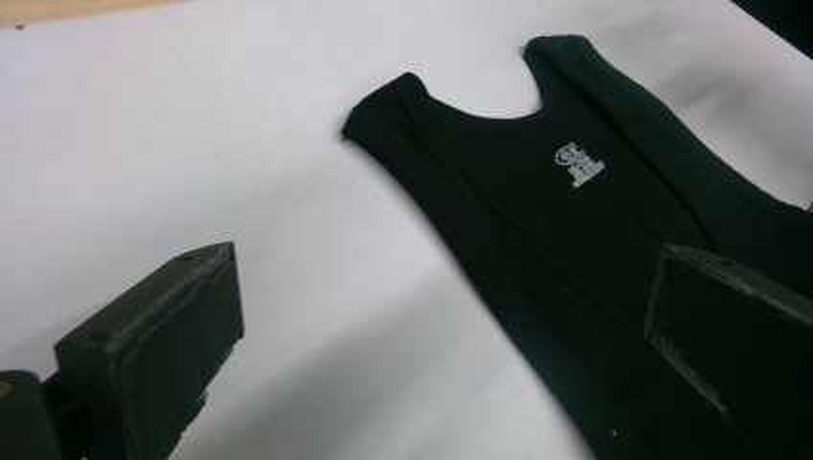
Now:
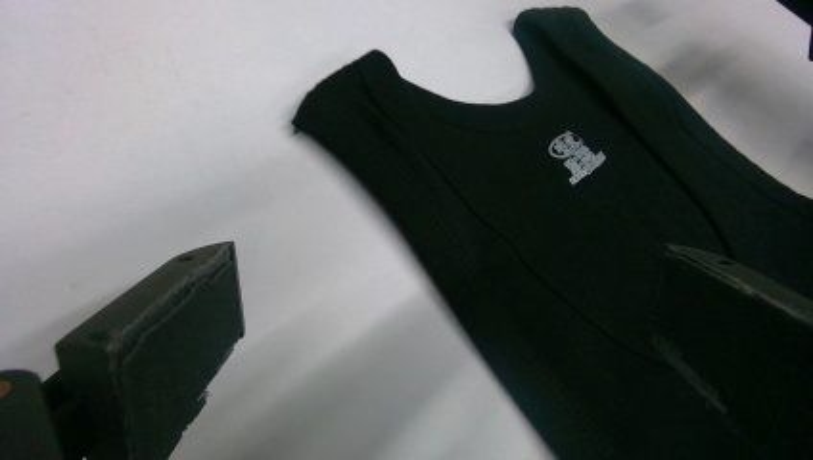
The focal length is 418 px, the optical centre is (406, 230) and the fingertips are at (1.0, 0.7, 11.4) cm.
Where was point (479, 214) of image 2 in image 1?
[496, 210]
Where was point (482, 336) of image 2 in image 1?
[500, 307]
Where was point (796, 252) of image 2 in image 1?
[774, 250]
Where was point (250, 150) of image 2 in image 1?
[308, 153]
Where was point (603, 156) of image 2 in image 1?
[602, 164]
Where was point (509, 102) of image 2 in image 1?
[520, 117]
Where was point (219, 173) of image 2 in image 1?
[285, 172]
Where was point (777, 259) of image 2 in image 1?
[756, 256]
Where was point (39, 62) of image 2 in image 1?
[143, 82]
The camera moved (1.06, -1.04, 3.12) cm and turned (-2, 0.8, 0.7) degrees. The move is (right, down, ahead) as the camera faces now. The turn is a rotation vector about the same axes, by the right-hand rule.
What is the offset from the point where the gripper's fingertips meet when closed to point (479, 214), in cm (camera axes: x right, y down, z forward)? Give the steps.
Same point in image 1: (496, 210)
Lens distortion: small
Corrected for the turn = (496, 210) rotated by (2, -0.8, -0.7) degrees = (490, 194)
Parallax in y = 194 - 214 = -20 px
Pixels from centre = 194 - 230 = -36 px
Depth = (focal length × move down - pixels from centre × move ahead) / parallax = (418 × (-1.04) - (-36) × 3.12) / (-20) = (-434.72 - (-112.32)) / (-20) = -322.4 / (-20) = 16.1 cm
Right of the camera = (x - centre x) × depth / focal length = (479 - 406) × 16.1 / 418 = 2.8 cm
Down from the camera = (y - centre y) × depth / focal length = (214 - 230) × 16.1 / 418 = -0.6 cm
From the fingertips = (right, down, depth) - fingertips = (2.8, -0.6, 16.1) - (1.0, 0.7, 11.4) = (1.8, -1.3, 4.7) cm
If I closed now, would that point be between the fingertips? no
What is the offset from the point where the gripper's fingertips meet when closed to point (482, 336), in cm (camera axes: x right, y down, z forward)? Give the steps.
Same point in image 1: (500, 307)
Lens distortion: small
Corrected for the turn = (500, 307) rotated by (2, -0.8, -0.7) degrees = (494, 291)
Parallax in y = 291 - 336 = -45 px
Pixels from centre = 291 - 230 = 61 px
Depth = (focal length × move down - pixels from centre × move ahead) / parallax = (418 × (-1.04) - 61 × 3.12) / (-45) = (-434.72 - 190.32) / (-45) = -625.04 / (-45) = 13.9 cm
Right of the camera = (x - centre x) × depth / focal length = (482 - 406) × 13.9 / 418 = 2.5 cm
Down from the camera = (y - centre y) × depth / focal length = (336 - 230) × 13.9 / 418 = 3.5 cm
From the fingertips = (right, down, depth) - fingertips = (2.5, 3.5, 13.9) - (1.0, 0.7, 11.4) = (1.5, 2.8, 2.5) cm
If I closed now, would that point be between the fingertips? no
